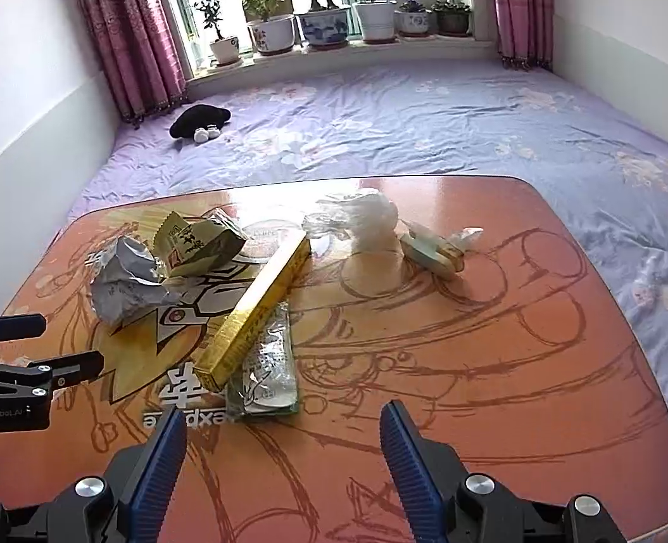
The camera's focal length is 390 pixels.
Input: Given 70 cm, is the spot at pixel <549, 37> nearer the camera than that?
Output: no
Input: Find the depth of the spot at pixel <369, 180>. No need to be exact.
Output: The distance between the lens and the spot at pixel <369, 180> is 42 cm.
Input: What depth would a depth sensor at the camera report for the spot at pixel <117, 230>? No need to be exact.
Output: The estimated depth of the spot at pixel <117, 230> from the camera is 39 cm.
Input: ok so the spot at pixel <396, 442> and the spot at pixel <610, 343>, which one is further away from the camera in this shot
Output: Seen from the camera, of the spot at pixel <396, 442> and the spot at pixel <610, 343> the further one is the spot at pixel <610, 343>.
Input: camera to the spot at pixel <330, 358> distance pls
No need to be exact.
Output: In this image, the depth of the spot at pixel <330, 358> is roughly 24 cm.
